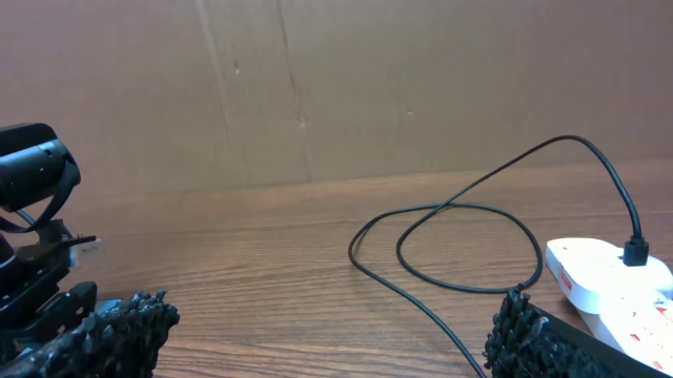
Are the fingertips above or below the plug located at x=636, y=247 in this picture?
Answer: below
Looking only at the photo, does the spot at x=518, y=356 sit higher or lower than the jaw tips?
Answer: lower
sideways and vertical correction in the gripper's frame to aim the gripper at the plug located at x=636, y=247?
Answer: right: 24.1 cm, down: 8.5 cm
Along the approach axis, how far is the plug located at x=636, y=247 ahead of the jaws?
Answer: ~15.5 cm
